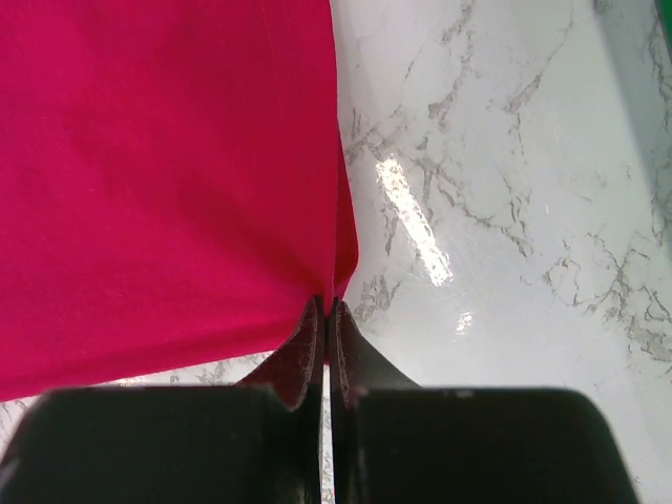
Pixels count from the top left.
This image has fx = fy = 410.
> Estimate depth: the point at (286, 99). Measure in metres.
Roughly 0.136 m.
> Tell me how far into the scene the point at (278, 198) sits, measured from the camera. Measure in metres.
It's about 0.142 m away.
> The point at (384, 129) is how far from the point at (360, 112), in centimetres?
It comes to 1.0 cm.
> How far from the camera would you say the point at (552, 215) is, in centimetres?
It's about 15.3 cm away.
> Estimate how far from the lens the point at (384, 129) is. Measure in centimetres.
Looks like 14.6 cm.
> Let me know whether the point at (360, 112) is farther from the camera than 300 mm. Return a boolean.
False
